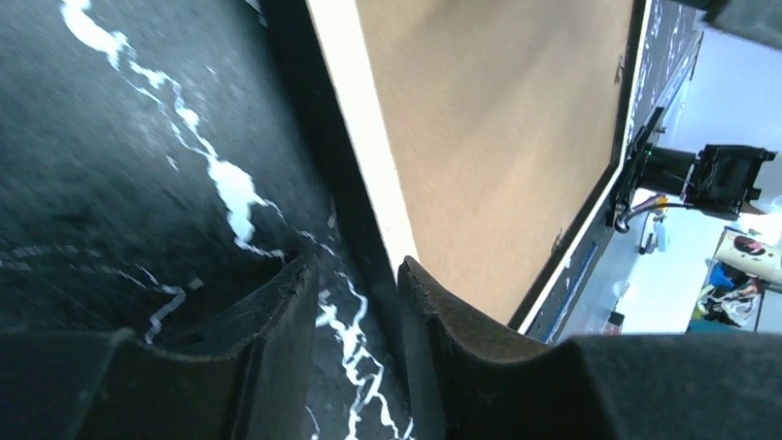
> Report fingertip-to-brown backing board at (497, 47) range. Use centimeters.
~12.7 centimetres
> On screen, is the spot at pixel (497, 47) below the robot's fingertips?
no
